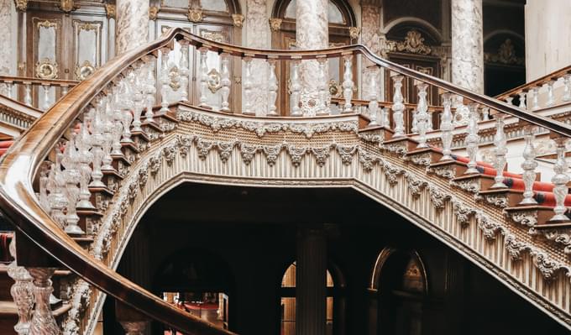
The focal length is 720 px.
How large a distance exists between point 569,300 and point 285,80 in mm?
8976

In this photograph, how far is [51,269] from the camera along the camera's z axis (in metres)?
2.52

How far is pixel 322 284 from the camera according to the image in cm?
1015

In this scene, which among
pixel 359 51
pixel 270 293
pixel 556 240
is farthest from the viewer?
pixel 270 293

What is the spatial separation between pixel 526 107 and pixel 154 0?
693cm

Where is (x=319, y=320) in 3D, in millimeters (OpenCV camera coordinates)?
(475, 2133, 10086)

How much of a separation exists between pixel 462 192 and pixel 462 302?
5.12m

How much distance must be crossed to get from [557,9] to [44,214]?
10.5 metres

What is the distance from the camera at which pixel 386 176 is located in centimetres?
746

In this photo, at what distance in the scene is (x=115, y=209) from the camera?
4910 millimetres

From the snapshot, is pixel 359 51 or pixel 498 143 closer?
pixel 498 143

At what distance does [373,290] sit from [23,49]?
24.7 ft

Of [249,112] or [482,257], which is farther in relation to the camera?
[249,112]

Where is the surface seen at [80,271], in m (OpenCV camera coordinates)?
(-0.71, 0.36, 2.51)

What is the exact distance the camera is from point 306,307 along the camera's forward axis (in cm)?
1005

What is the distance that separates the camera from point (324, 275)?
10.3 metres

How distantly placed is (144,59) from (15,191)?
375 centimetres

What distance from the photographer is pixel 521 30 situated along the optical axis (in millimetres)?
16094

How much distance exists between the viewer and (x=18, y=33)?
12.8m

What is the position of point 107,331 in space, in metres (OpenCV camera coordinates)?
(-2.86, 2.62, 11.59)

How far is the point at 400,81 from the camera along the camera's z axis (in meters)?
7.30

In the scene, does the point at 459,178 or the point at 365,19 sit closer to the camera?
the point at 459,178

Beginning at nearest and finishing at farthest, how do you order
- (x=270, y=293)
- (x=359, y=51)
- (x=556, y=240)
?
1. (x=556, y=240)
2. (x=359, y=51)
3. (x=270, y=293)
